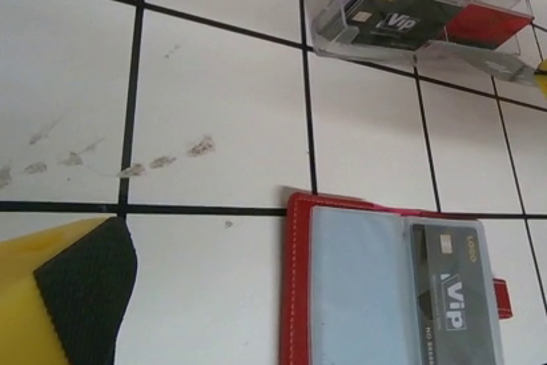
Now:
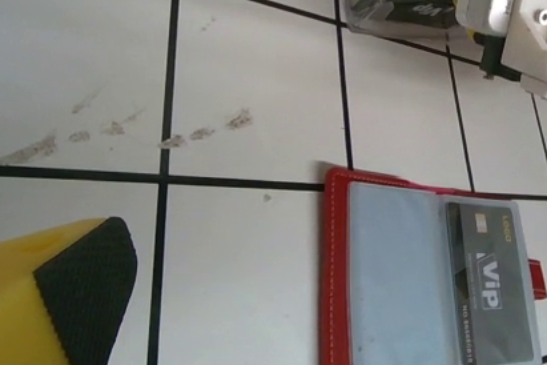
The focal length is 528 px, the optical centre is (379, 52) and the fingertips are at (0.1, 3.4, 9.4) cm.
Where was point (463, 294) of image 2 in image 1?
[427, 315]
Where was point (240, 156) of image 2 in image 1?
[201, 183]
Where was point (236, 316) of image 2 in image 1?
[193, 345]
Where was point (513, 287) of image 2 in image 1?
[477, 306]
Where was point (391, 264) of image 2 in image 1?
[354, 287]
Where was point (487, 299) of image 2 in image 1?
[451, 319]
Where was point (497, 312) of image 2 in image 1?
[461, 332]
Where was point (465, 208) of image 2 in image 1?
[430, 229]
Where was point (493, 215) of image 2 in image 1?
[458, 235]
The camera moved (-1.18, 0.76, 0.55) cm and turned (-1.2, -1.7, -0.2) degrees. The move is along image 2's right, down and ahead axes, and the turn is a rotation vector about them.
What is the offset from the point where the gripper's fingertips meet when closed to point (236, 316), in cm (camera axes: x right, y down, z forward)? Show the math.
In image 1: (193, 345)
Lens distortion: small
Without the rotation = (193, 345) rotated by (1.2, 1.7, 0.2) degrees = (211, 327)
Shift in x = 211 - 236 = -25 px
Pixels from centre = 211 - 379 = -168 px
Depth = (focal length * move right - pixels from centre * move ahead) / shift = (528 * (-1.18) - (-168) * 0.55) / (-25) = (-623.04 - (-92.4)) / (-25) = -530.64 / (-25) = 21.2 cm
Right of the camera = (x - centre x) * depth / focal length = (236 - 379) * 21.2 / 528 = -5.7 cm
Down from the camera = (y - centre y) * depth / focal length = (316 - 52) * 21.2 / 528 = 10.6 cm
Offset = (right, down, depth) - fingertips = (-5.7, 10.6, 21.2) - (0.1, 3.4, 9.4) = (-5.8, 7.2, 11.8) cm
Between the fingers? no
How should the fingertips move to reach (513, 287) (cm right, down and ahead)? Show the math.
In image 1: (477, 306)
Lens distortion: small
Without the rotation = (477, 306) rotated by (1.2, 1.7, 0.2) degrees = (491, 294)
Shift in x = 491 - 513 = -22 px
Pixels from centre = 491 - 379 = 112 px
Depth = (focal length * move right - pixels from centre * move ahead) / shift = (528 * (-1.18) - 112 * 0.55) / (-22) = (-623.04 - 61.6) / (-22) = -684.64 / (-22) = 31.1 cm
Right of the camera = (x - centre x) * depth / focal length = (513 - 379) * 31.1 / 528 = 7.9 cm
Down from the camera = (y - centre y) * depth / focal length = (287 - 52) * 31.1 / 528 = 13.8 cm
Offset = (right, down, depth) - fingertips = (7.9, 13.8, 31.1) - (0.1, 3.4, 9.4) = (7.8, 10.4, 21.7) cm
Between the fingers? no
